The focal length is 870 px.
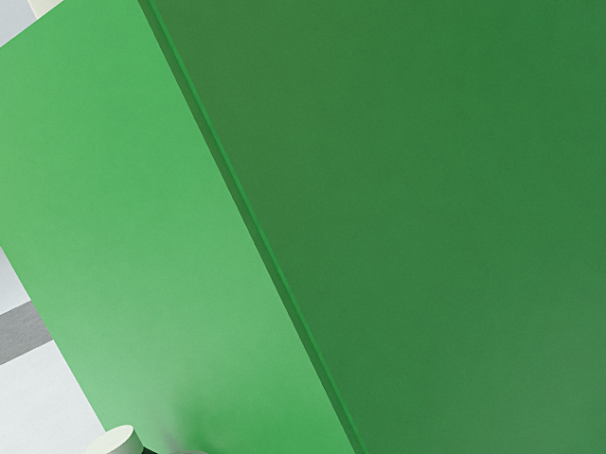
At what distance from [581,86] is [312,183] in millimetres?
142

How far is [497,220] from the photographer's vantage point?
13.53 inches

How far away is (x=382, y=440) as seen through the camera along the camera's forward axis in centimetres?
31.4

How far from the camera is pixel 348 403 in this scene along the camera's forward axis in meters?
0.307

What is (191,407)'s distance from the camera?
0.447 m

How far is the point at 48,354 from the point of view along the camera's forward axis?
43.38 inches

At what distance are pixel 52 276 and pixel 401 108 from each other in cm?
30.7

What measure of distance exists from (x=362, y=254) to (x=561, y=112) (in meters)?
0.117

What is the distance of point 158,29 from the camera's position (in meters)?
0.273

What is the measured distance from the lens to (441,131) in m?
0.329

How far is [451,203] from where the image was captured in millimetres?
331

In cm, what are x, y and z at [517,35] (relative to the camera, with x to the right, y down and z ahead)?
(8.6, -7.7, 34.9)

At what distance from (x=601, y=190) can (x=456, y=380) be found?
111 millimetres

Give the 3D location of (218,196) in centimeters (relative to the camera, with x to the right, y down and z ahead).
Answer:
(-2.8, -1.0, 29.4)

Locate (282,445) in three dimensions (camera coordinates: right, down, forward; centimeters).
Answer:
(-0.9, 9.2, 36.8)

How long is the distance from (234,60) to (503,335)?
154 millimetres

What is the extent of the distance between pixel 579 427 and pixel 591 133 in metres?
0.125

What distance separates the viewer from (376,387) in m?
0.313
